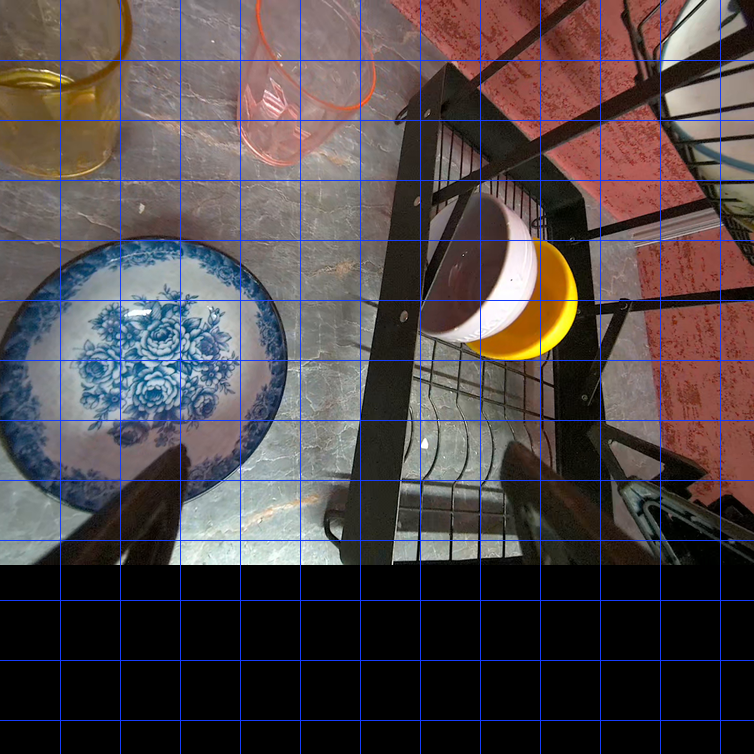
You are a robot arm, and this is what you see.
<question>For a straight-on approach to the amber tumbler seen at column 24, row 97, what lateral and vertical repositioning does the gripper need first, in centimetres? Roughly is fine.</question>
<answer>12 cm to the left and 9 cm up should do it.</answer>
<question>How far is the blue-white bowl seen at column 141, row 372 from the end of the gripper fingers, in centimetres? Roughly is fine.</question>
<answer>Approximately 15 cm.</answer>
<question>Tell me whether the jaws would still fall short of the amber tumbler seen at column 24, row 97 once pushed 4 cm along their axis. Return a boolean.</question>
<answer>True</answer>
